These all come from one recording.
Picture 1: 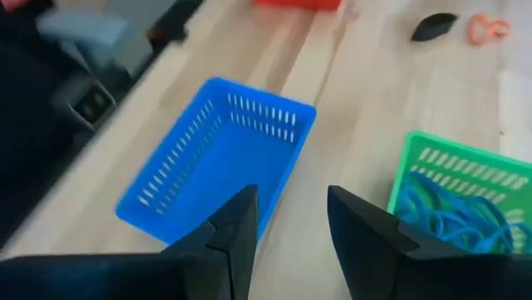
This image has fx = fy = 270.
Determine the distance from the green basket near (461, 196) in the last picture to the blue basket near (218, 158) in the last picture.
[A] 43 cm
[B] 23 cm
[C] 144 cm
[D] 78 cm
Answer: B
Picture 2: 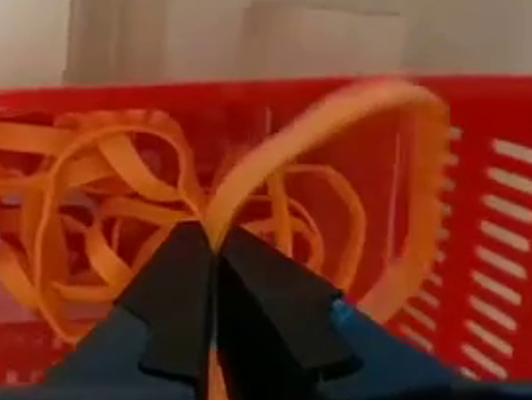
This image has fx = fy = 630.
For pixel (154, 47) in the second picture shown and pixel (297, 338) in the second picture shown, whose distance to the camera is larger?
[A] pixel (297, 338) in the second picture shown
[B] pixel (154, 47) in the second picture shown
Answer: B
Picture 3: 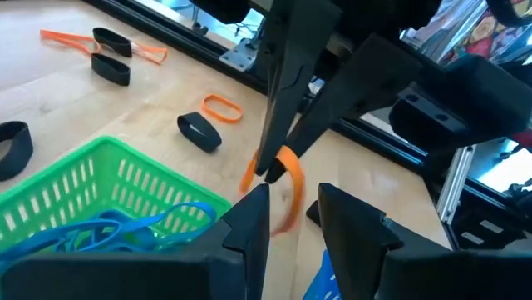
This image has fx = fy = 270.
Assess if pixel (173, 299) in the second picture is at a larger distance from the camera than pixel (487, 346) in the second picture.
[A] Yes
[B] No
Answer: B
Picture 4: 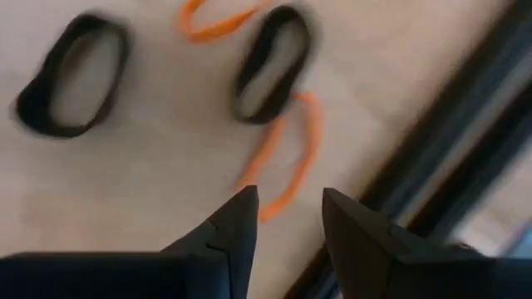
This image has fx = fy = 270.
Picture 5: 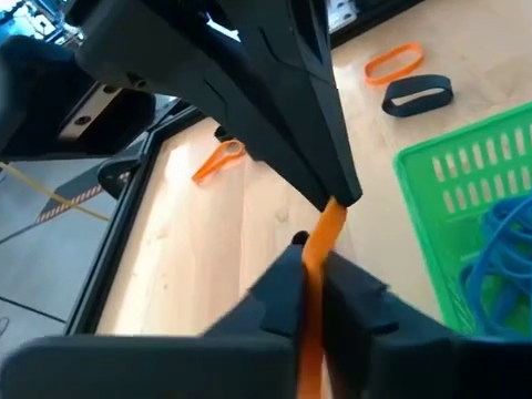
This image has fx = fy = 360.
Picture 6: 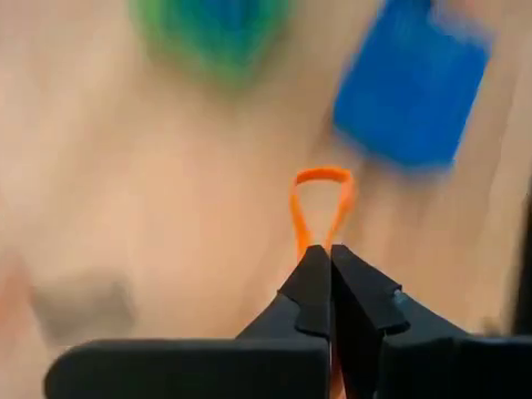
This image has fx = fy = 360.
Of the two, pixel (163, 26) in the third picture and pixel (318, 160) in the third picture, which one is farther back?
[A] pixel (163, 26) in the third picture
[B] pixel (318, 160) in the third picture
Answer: A
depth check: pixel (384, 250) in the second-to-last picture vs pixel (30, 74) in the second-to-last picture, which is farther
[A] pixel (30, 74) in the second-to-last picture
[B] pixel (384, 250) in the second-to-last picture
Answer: B
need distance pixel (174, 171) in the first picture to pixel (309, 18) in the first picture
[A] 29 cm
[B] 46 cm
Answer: A
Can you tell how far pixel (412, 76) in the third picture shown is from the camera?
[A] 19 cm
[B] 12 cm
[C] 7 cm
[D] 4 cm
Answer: B
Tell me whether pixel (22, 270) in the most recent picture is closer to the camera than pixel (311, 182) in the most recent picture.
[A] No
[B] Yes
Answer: B
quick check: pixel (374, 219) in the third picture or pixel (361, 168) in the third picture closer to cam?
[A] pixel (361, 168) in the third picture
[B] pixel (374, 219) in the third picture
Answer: B
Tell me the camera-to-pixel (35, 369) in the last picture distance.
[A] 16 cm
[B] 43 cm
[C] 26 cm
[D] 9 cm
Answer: C
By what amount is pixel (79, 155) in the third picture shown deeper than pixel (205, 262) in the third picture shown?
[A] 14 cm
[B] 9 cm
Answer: A
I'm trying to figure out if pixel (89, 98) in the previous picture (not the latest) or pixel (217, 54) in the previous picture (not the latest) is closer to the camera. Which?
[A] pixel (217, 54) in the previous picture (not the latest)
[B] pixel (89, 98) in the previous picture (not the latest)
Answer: A
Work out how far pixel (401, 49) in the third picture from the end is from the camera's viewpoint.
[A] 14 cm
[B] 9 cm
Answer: A
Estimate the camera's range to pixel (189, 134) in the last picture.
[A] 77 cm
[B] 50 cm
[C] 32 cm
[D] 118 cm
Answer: C
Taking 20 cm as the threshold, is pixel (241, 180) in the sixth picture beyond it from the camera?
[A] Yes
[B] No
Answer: A
